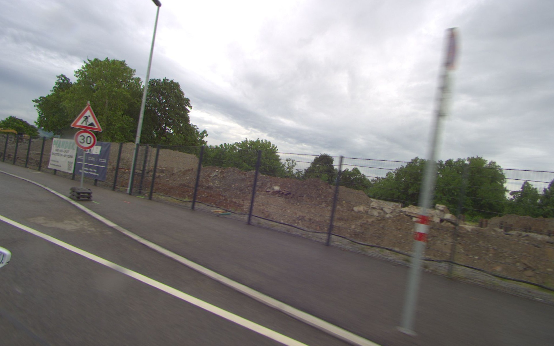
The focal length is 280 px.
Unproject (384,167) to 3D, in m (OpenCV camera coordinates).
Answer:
(2.29, -0.27, 6.13)

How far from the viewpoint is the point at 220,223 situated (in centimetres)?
790

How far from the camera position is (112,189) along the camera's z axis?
1271 centimetres

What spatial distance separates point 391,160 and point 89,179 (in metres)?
14.2

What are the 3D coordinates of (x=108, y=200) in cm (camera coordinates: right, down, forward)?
(-564, 64, 944)

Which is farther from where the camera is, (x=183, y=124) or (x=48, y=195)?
(x=183, y=124)

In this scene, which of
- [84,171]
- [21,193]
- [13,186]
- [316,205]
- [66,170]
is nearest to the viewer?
[21,193]

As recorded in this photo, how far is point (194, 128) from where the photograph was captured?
70.1 metres

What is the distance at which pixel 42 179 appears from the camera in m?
13.3

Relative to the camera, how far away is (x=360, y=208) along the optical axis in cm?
2126

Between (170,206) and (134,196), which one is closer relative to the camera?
(170,206)

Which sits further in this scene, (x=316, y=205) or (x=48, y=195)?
(x=316, y=205)

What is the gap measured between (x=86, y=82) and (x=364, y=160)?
71465 millimetres

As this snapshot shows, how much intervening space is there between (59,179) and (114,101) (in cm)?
5008

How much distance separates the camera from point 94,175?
13.5 metres

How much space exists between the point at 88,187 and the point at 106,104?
5755 cm

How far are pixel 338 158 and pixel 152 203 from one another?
678 centimetres

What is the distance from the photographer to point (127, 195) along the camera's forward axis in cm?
1143

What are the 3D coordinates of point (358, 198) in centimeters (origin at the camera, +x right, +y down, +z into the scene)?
(752, 162, 2673)

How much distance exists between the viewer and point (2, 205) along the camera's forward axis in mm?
6858

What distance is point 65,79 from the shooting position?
214 ft

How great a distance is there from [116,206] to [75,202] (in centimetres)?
111

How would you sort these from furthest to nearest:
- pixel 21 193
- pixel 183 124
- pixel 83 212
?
pixel 183 124
pixel 21 193
pixel 83 212
